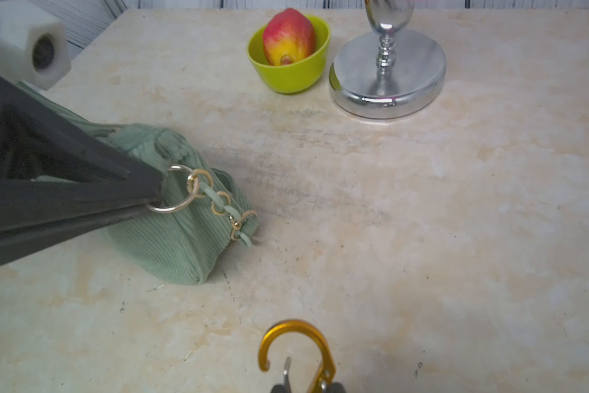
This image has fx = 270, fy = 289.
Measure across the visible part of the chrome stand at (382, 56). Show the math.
Real span ≈ 13.4 cm
Opposite edges: (348, 42), (443, 82)
Span in the image = √((443 - 348)² + (82 - 42)²) = 103 px
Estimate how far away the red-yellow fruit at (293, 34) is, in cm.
33.2
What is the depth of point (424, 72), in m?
0.315
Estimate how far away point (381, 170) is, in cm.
28.7
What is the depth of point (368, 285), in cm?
23.5
